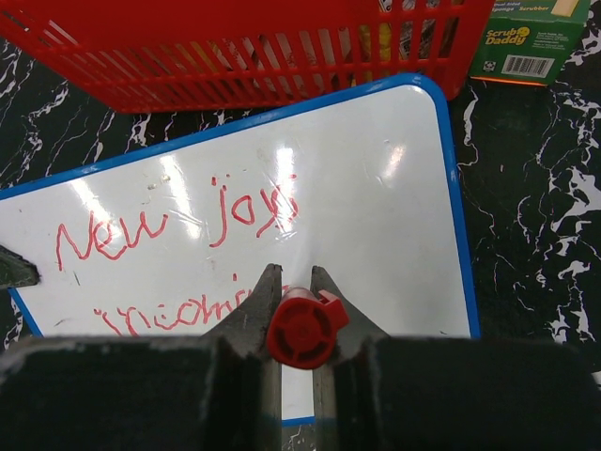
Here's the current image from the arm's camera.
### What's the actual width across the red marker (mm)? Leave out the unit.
14

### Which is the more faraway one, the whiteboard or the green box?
green box

